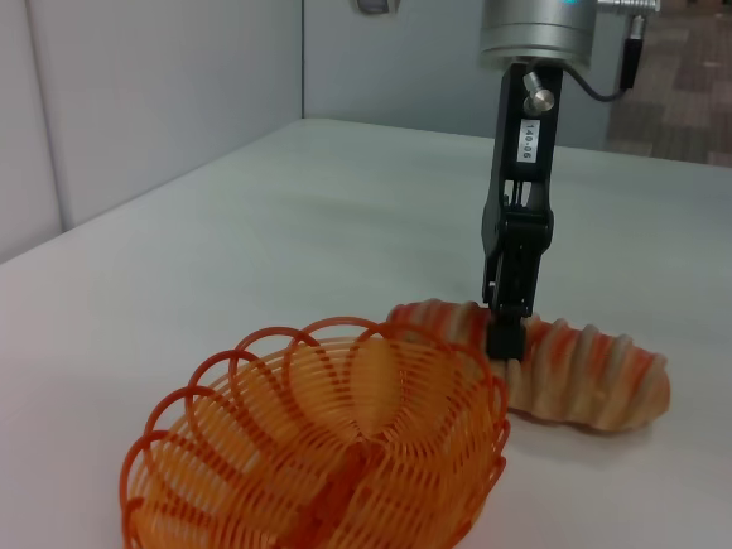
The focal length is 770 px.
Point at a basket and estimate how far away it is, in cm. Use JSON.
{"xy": [321, 453], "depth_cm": 33.6}
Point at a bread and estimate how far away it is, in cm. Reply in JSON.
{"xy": [584, 375], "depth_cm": 35.7}
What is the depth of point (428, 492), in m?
0.32
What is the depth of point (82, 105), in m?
0.57
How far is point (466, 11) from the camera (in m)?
0.81
